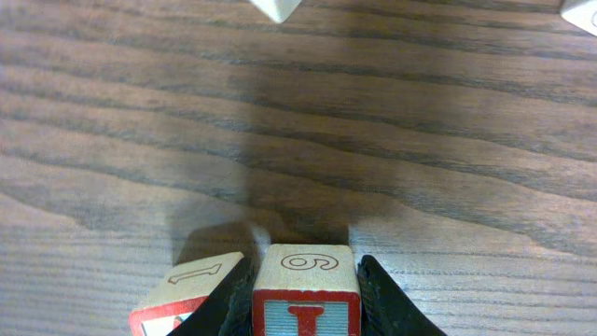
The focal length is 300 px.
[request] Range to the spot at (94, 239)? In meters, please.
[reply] 0.117 m
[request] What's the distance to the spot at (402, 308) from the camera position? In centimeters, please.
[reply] 6.3 cm
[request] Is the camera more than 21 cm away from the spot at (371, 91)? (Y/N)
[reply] N
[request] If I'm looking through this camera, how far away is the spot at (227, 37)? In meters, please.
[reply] 0.105 m
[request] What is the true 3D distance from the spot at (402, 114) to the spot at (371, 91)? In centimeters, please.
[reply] 1.3 cm
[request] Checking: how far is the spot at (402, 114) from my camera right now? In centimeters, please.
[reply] 10.6 cm
